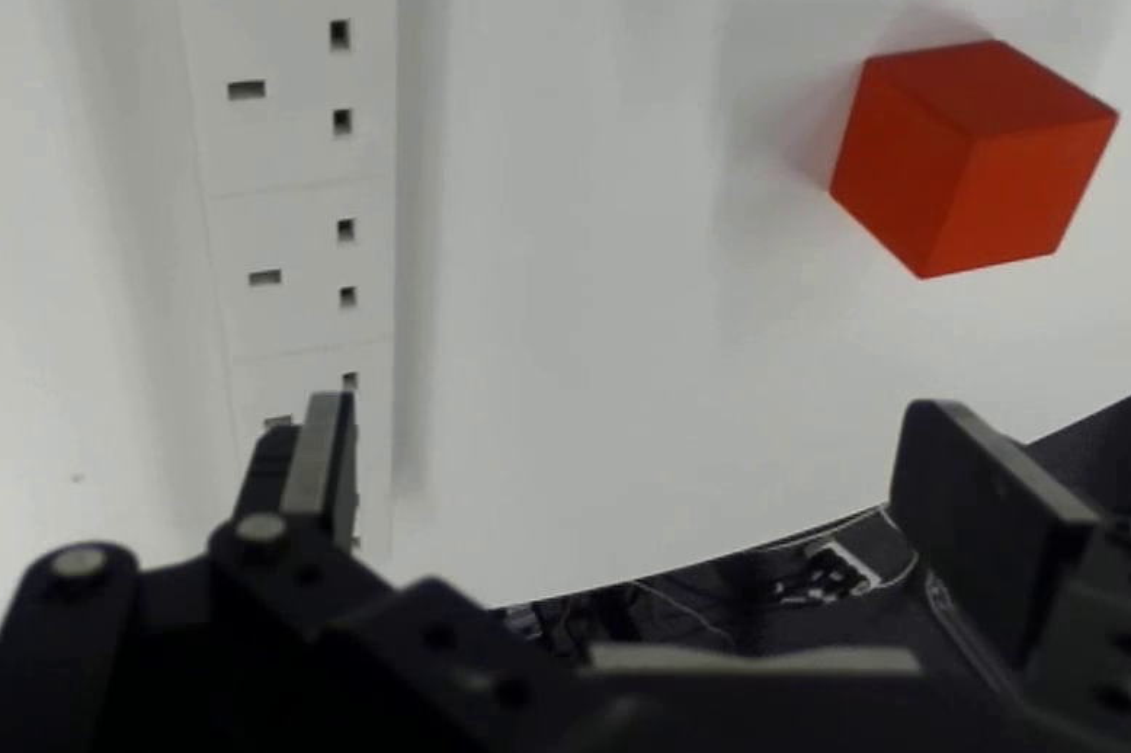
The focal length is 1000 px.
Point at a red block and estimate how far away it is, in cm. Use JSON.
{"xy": [967, 156], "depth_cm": 27.2}
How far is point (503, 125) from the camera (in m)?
0.28
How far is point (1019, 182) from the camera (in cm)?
28.2
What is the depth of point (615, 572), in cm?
44.0
